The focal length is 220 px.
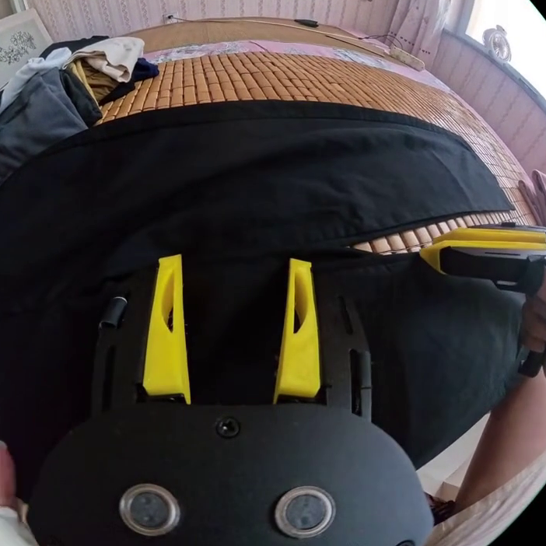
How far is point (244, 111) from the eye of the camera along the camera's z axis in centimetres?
26.4

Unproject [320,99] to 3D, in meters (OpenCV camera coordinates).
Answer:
(0.110, -0.337, 0.348)

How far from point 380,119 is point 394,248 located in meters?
0.277

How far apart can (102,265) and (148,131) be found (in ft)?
0.670

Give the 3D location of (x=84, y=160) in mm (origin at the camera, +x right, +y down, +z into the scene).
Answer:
(-248, -150, 193)

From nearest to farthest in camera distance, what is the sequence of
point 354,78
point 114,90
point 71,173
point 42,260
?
point 42,260
point 71,173
point 114,90
point 354,78

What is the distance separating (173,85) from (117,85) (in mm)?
126

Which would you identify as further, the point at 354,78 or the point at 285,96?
the point at 354,78

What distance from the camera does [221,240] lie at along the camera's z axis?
0.193 m

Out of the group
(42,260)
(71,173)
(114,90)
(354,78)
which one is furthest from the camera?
(354,78)

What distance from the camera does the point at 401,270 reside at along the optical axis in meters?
0.207

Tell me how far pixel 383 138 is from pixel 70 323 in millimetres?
467

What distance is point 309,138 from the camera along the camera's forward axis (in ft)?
0.832

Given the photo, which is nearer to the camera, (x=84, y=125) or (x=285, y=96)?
(x=84, y=125)

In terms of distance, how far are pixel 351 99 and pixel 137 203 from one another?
48.0cm

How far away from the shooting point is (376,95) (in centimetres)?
41.3

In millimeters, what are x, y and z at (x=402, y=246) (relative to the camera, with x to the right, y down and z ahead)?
(155, -29, 237)

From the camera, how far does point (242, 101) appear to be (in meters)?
0.265

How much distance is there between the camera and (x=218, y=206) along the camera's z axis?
0.205m

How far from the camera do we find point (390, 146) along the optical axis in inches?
11.50

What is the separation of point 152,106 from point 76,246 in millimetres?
308

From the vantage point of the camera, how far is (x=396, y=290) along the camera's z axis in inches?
7.77

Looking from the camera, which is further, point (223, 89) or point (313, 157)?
point (223, 89)
